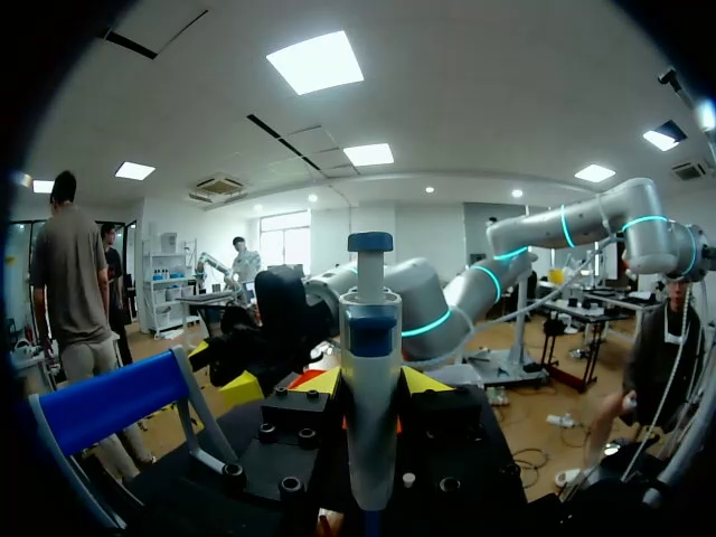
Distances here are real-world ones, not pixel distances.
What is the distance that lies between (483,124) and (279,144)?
2389 millimetres

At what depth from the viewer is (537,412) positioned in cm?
130.4

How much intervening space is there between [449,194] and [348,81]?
3566 mm

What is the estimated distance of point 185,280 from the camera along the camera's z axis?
11.793 feet

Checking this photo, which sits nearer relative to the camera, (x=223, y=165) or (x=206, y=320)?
(x=206, y=320)

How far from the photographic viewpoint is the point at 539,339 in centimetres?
286.2

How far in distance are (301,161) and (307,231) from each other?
9.027 feet

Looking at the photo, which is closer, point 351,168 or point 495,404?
point 495,404

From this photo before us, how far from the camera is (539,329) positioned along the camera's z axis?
129.92 inches

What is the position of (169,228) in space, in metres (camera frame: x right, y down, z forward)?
(-3.913, -1.005, 3.352)

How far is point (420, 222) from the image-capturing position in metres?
5.15

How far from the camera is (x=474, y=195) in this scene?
438.3 cm

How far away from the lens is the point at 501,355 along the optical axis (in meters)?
2.24

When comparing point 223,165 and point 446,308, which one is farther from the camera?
point 223,165

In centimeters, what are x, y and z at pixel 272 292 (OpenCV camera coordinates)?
(-11.5, 1.5, 26.7)

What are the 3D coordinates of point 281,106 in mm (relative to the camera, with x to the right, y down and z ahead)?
(-813, -1603, 1657)

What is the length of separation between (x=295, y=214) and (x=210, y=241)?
7.370ft

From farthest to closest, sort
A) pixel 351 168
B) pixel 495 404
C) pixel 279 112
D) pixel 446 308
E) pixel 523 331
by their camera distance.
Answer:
pixel 351 168
pixel 523 331
pixel 279 112
pixel 495 404
pixel 446 308

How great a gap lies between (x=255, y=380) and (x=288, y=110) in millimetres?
2397

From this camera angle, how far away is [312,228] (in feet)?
18.09

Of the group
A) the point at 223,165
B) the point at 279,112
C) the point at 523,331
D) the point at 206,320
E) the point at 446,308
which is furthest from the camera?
the point at 223,165

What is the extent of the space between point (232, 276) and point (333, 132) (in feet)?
6.74

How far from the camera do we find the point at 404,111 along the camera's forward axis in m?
1.89
